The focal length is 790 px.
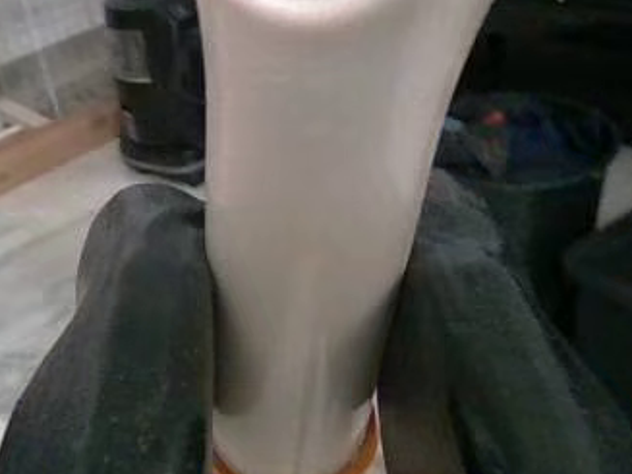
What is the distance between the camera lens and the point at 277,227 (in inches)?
2.88

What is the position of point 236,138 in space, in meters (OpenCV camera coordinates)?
(-0.007, -0.009, 0.071)

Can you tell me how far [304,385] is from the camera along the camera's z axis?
8.7cm

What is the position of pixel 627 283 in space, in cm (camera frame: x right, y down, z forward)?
(34.9, 5.1, 93.8)

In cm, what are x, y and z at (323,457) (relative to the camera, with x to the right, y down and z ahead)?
(0.1, 2.7, 9.8)

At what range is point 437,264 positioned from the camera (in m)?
0.081

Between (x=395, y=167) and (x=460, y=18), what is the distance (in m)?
0.014

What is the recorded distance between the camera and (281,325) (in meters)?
0.081

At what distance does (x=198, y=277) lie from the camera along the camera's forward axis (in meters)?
0.073

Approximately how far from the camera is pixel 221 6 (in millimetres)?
64

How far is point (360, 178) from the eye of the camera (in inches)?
2.68

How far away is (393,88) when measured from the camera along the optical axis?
6.7 cm

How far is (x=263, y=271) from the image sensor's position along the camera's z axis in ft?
0.253

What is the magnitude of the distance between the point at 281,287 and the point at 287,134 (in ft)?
0.057
